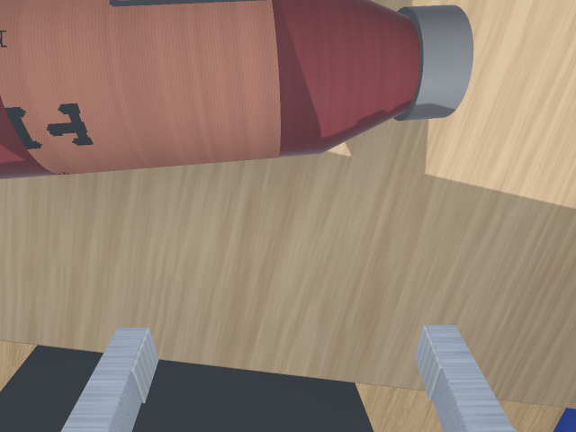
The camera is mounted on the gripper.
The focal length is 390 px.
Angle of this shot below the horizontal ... 71°
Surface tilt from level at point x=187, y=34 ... 21°
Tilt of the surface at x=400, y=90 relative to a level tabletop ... 32°
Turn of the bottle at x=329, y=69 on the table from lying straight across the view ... 3°
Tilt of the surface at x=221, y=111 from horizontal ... 22°
